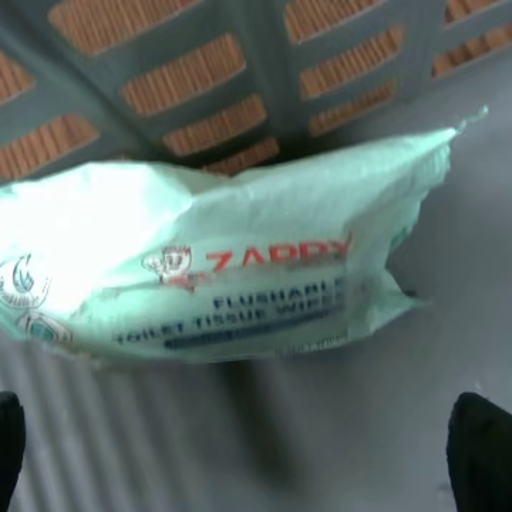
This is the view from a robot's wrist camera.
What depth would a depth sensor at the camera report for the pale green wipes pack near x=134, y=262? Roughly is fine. The depth is 11 centimeters.
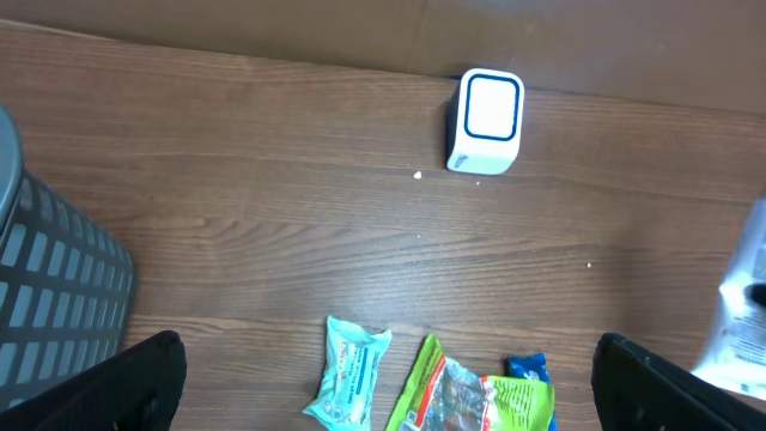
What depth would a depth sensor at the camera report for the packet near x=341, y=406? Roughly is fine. The depth is 42 centimeters.
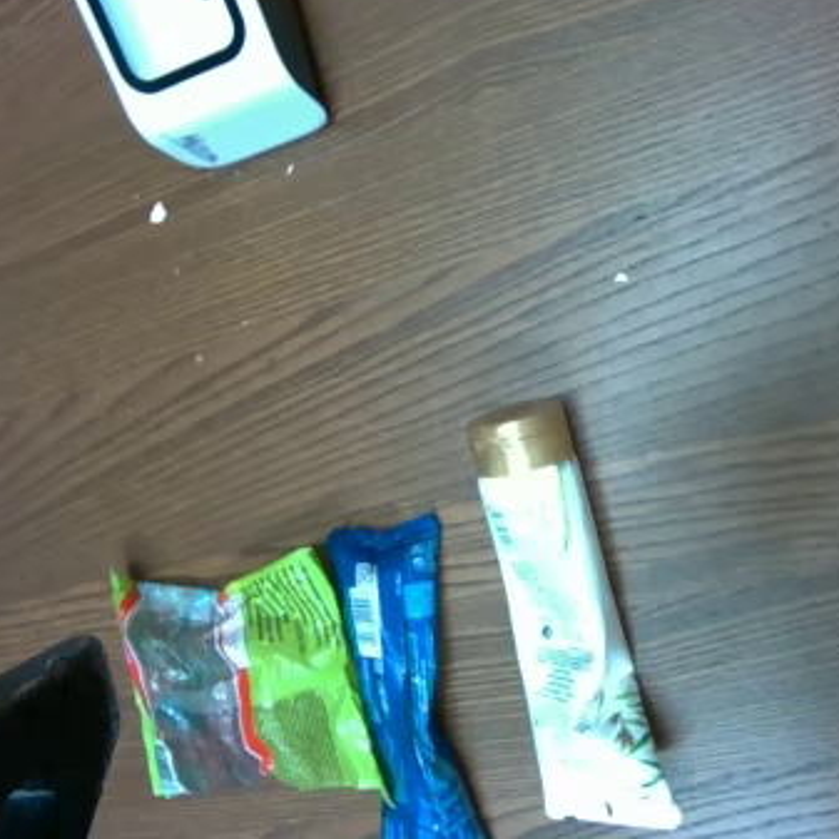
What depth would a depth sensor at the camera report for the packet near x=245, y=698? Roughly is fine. The depth is 46 centimeters.
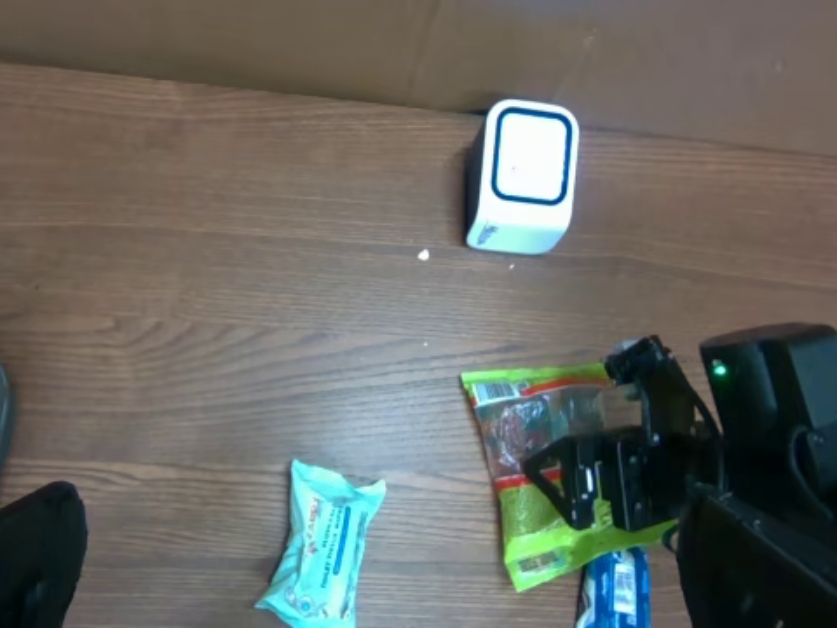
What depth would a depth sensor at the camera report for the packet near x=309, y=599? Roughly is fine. The depth is 42 centimeters.
